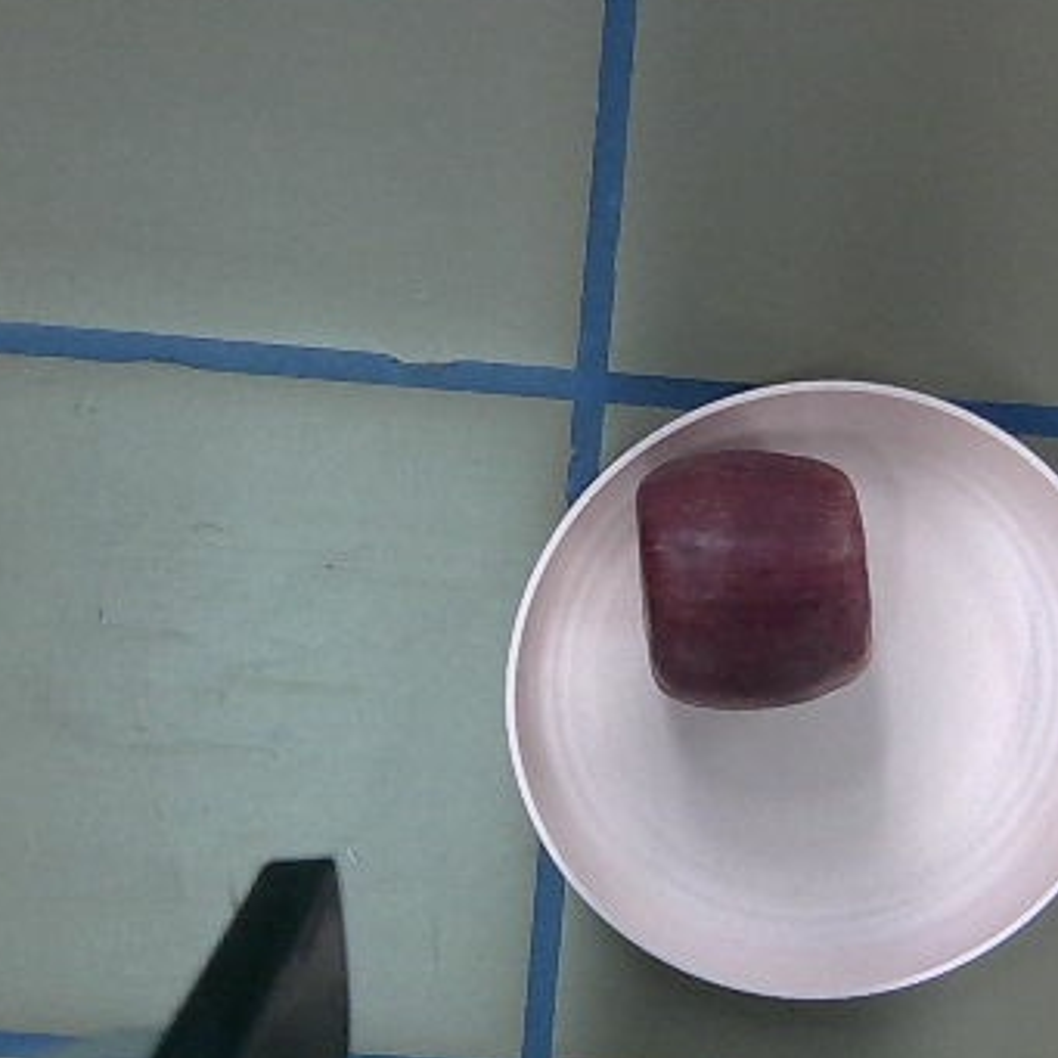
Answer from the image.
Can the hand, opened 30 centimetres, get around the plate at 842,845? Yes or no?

Yes.

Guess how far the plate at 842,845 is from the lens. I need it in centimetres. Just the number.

47.4

